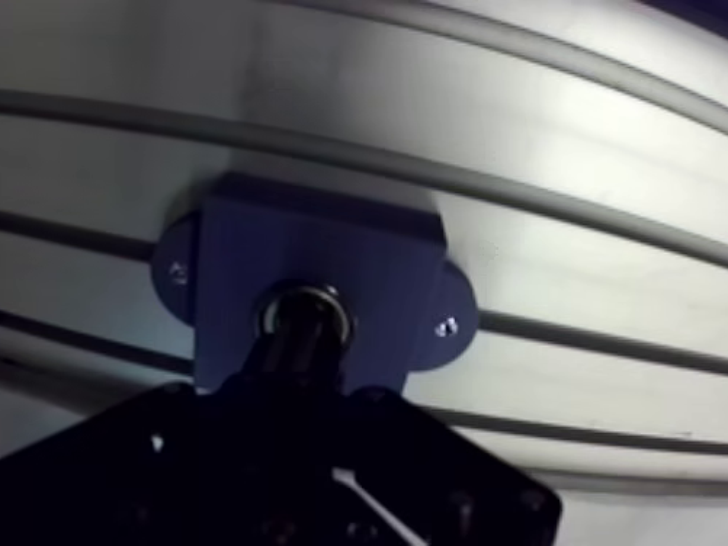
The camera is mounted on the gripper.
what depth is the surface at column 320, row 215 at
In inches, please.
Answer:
6 inches
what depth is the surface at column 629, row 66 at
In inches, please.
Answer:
6 inches
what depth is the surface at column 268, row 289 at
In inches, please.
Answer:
7 inches
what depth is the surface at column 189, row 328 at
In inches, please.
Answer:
8 inches
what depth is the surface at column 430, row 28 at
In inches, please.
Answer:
6 inches
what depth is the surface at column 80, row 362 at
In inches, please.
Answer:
9 inches
